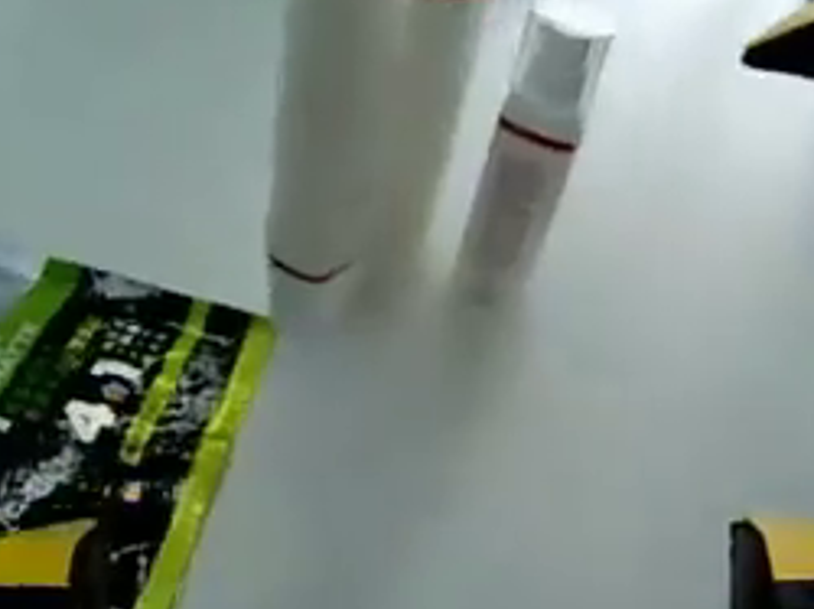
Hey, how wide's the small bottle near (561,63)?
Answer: about 1.1 in
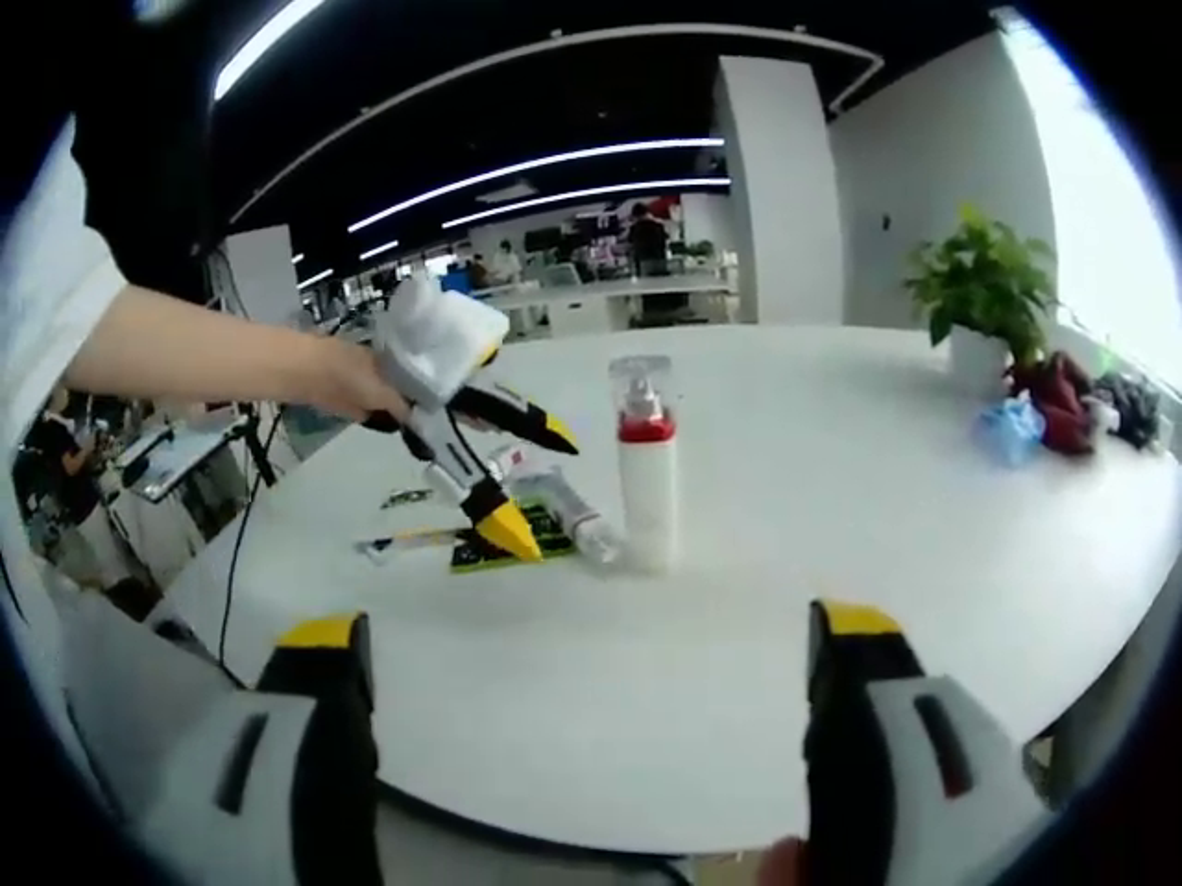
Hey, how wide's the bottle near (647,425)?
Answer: about 1.5 in
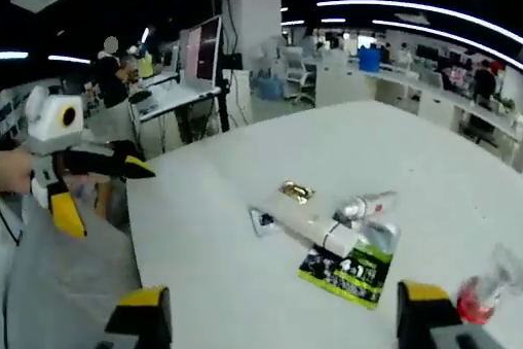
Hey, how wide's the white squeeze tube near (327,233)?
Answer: about 1.4 in
